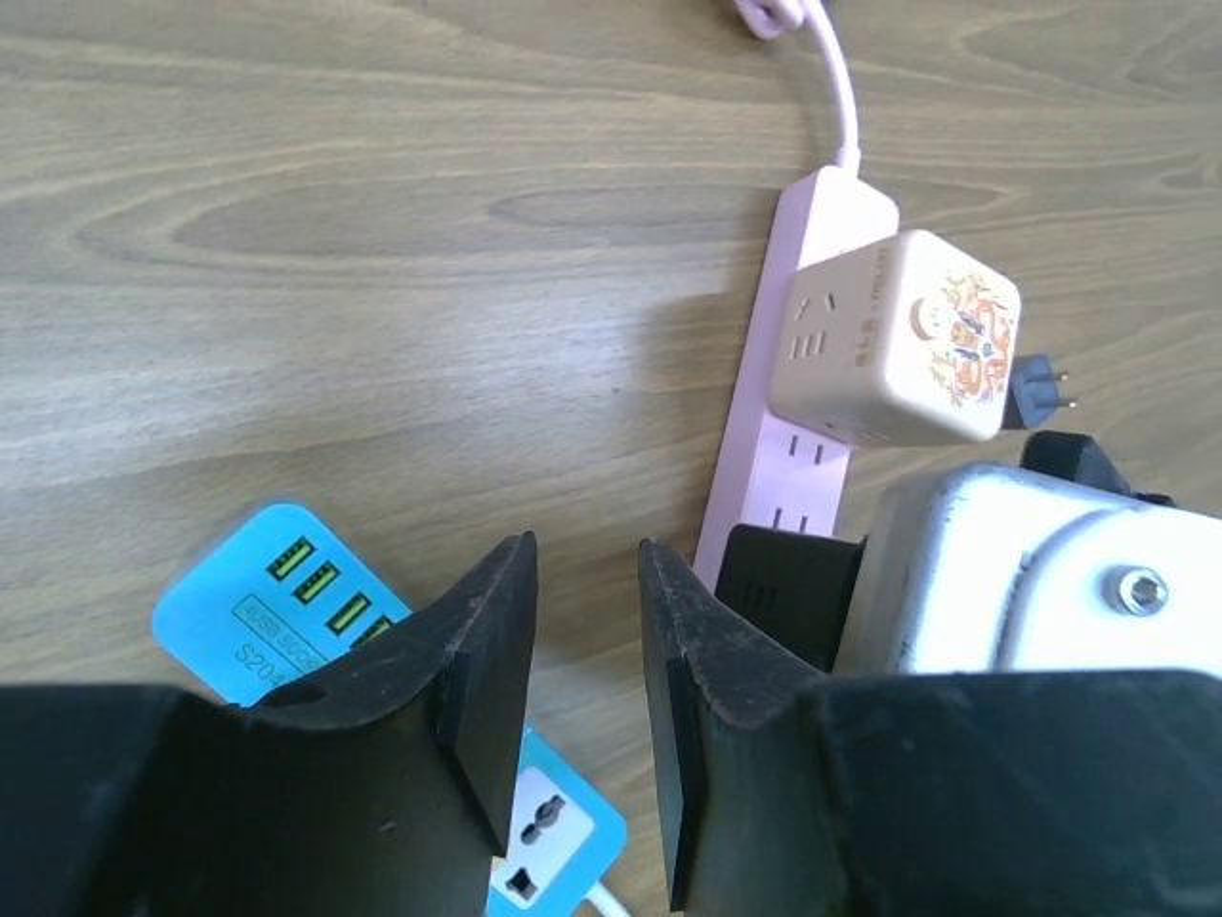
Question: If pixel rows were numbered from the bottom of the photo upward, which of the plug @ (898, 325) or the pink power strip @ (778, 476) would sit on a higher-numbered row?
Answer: the plug

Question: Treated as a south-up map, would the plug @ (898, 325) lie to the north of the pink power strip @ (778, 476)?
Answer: no

